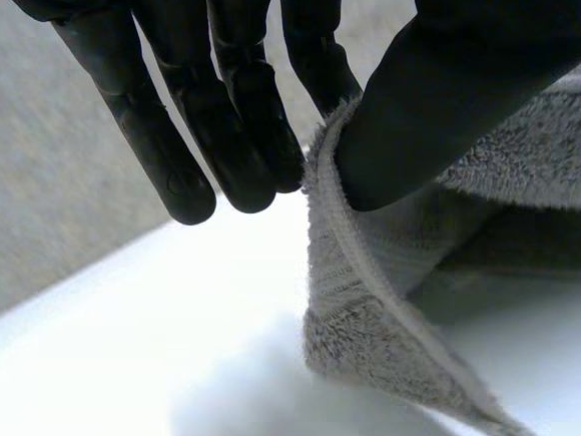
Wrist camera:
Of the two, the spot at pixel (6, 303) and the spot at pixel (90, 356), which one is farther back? The spot at pixel (6, 303).
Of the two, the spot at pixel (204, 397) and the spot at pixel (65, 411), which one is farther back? The spot at pixel (65, 411).
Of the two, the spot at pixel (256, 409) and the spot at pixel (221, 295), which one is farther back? The spot at pixel (221, 295).
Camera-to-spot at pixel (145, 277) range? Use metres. Approximately 0.454 meters.
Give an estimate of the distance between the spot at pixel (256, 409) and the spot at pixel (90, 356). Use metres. Approximately 0.199 meters.
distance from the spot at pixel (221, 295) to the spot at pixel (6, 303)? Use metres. Approximately 0.431 meters.
